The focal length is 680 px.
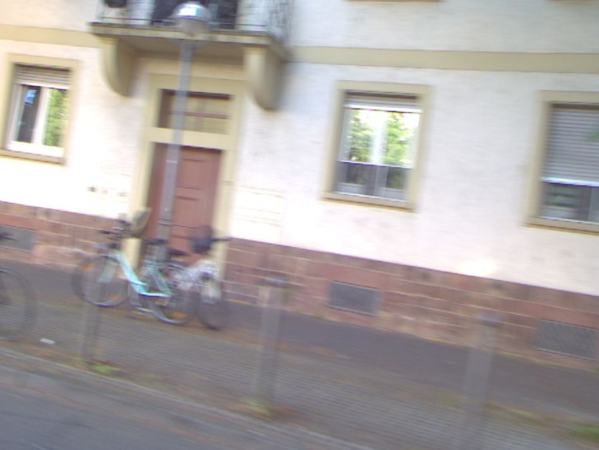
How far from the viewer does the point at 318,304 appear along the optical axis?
10412mm

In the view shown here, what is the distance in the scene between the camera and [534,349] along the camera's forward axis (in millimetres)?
9140

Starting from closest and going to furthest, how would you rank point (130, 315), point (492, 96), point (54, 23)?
1. point (130, 315)
2. point (492, 96)
3. point (54, 23)

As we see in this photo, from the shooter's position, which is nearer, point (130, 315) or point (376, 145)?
point (130, 315)

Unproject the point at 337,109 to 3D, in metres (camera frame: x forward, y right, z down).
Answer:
(10.50, 0.59, -1.71)

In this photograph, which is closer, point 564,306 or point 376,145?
point 564,306

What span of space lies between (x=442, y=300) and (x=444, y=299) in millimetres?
36

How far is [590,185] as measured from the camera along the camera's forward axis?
9.16 meters

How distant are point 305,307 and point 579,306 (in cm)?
388

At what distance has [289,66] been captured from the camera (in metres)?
10.8

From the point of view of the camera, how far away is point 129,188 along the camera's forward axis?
1164 cm

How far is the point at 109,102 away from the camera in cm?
1176

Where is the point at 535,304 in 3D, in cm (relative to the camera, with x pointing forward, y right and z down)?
(918, 315, 102)

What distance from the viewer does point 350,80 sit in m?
10.5

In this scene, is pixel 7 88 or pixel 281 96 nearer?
pixel 281 96

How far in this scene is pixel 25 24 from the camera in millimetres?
12195

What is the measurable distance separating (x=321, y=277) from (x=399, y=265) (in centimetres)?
122

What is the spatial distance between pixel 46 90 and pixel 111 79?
1853mm

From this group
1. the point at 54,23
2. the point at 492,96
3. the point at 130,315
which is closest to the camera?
the point at 130,315

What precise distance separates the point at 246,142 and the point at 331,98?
5.18ft

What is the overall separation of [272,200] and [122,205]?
2.72 meters

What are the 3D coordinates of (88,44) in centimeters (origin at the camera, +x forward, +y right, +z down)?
(1190, -369, -304)

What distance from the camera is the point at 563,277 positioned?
9117mm
